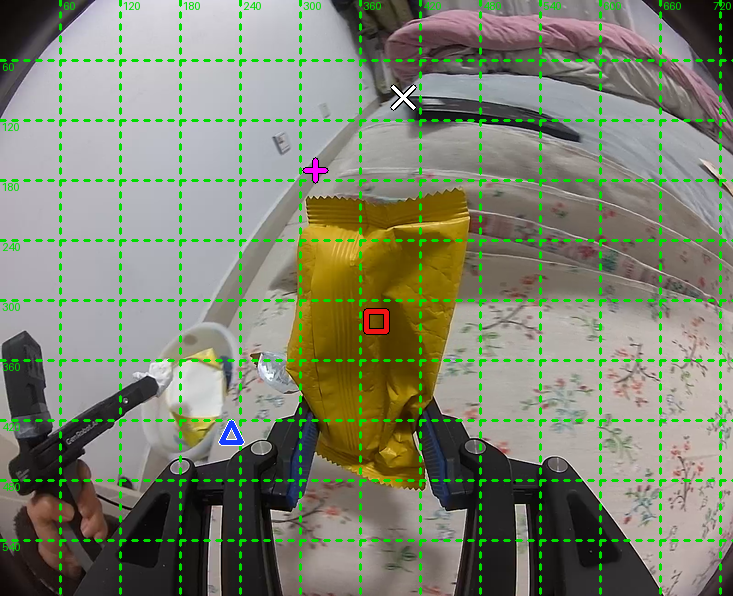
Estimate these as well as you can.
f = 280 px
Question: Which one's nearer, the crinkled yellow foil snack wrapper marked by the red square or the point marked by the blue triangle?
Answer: The crinkled yellow foil snack wrapper marked by the red square.

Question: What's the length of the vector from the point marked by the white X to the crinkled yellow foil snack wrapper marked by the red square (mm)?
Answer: 303 millimetres.

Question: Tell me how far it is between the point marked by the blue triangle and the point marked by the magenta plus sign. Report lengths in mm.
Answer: 1265 millimetres.

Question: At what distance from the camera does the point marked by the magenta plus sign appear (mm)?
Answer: 1177 millimetres.

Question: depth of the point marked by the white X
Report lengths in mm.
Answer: 245 millimetres.

